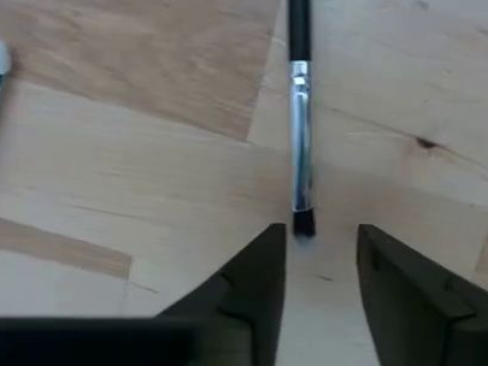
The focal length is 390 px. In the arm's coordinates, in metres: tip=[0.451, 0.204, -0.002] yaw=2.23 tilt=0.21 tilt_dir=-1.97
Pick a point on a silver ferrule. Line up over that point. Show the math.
Silver ferrule: pixel (299, 135)
Where the gripper would land: (323, 232)
Gap right in the image ~ -0.007 m
Gap up in the image ~ 0.028 m
Image right, in the arm's axes = (cos(yaw), sin(yaw)) = (cos(2.23), sin(2.23)) = (-0.612, 0.790)
Image up, in the arm's axes = (-sin(yaw), cos(yaw)) = (-0.790, -0.612)
Move = gap right * image right + gap up * image up = -0.007 * (-0.612, 0.790) + 0.028 * (-0.790, -0.612) = (-0.018, -0.023) m
Target = tip + move = (0.451, 0.204) + (-0.018, -0.023) = (0.433, 0.181) m
Distance to move = sqrt((-0.018)**2 + (-0.023)**2) = 0.029 m
Lined up before moving (within 0.02 m)? 0.029 >= 0.02, so no
